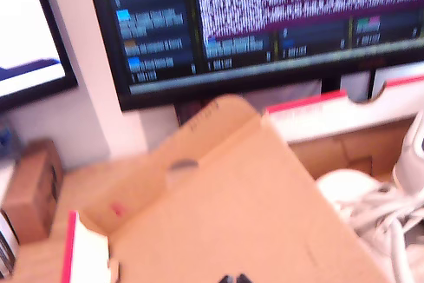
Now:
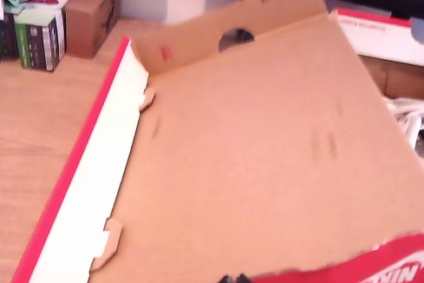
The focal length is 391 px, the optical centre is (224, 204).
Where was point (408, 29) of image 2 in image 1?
[345, 99]
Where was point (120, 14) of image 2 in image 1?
[64, 169]
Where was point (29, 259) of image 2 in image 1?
out of view
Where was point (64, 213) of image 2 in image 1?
out of view
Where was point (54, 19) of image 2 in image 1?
out of view
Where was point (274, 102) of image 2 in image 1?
[240, 256]
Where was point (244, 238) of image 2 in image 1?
out of view
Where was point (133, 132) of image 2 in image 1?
out of view
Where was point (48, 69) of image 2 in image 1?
[6, 276]
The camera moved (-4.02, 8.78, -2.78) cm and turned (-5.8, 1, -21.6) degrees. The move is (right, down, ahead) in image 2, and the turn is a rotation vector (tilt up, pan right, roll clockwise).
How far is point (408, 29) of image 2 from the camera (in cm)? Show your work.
In image 1: (345, 99)
Lens distortion: small
With the camera's turn undone = (345, 99) rotated by (5.8, -1, 21.6) degrees = (379, 110)
Parallax in y = 110 - 29 = 81 px
Pixels from centre = 110 - 204 = -94 px
Depth = (focal length * move down - pixels from centre * move ahead) / parallax = (391 * 8.78 - (-94) * (-2.78)) / 81 = (3432.98 - 261.32) / 81 = 3171.66 / 81 = 39.2 cm
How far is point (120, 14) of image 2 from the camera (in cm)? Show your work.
In image 1: (64, 169)
Lens distortion: small
With the camera's turn undone = (64, 169) rotated by (5.8, -1, 21.6) degrees = (85, 69)
Parallax in y = 69 - 14 = 55 px
Pixels from centre = 69 - 204 = -135 px
Depth = (focal length * move down - pixels from centre * move ahead) / parallax = (391 * 8.78 - (-135) * (-2.78)) / 55 = (3432.98 - 375.3) / 55 = 3057.68 / 55 = 55.6 cm
